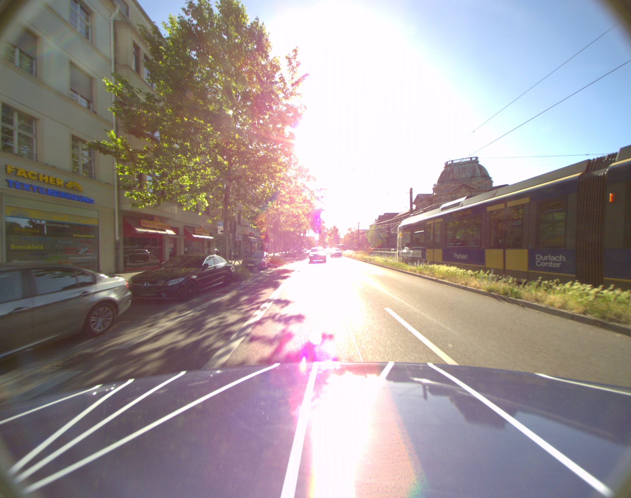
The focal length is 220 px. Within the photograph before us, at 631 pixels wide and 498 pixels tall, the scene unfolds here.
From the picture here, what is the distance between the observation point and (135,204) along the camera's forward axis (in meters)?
12.9

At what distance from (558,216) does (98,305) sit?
409 inches

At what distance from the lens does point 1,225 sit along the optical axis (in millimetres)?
7873

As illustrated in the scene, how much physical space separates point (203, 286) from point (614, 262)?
34.7 ft

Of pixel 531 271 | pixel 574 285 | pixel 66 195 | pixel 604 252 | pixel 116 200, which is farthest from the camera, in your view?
pixel 116 200

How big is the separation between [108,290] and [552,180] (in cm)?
1074

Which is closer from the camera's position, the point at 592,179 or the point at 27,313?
the point at 27,313

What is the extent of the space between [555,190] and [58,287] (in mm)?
10982

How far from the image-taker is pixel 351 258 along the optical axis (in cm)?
2850

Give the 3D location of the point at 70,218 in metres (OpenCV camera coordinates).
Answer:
(-11.25, -1.50, 10.14)

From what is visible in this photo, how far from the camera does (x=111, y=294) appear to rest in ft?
15.0

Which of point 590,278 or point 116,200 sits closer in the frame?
point 590,278

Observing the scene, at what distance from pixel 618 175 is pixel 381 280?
7.17 m

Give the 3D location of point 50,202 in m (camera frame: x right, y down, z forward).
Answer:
(-11.31, -2.06, 9.40)

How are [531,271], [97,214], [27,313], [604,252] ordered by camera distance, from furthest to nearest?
[97,214]
[531,271]
[604,252]
[27,313]

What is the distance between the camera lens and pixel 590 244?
4.84 m

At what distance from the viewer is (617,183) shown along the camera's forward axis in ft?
14.3

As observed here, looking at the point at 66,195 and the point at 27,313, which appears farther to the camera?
the point at 66,195

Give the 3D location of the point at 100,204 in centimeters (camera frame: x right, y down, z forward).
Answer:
(-1126, -242, 1153)

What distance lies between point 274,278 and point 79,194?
10108mm

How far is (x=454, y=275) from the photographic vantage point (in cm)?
854

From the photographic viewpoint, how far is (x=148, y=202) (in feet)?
38.7

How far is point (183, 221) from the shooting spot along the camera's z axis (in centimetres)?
1853
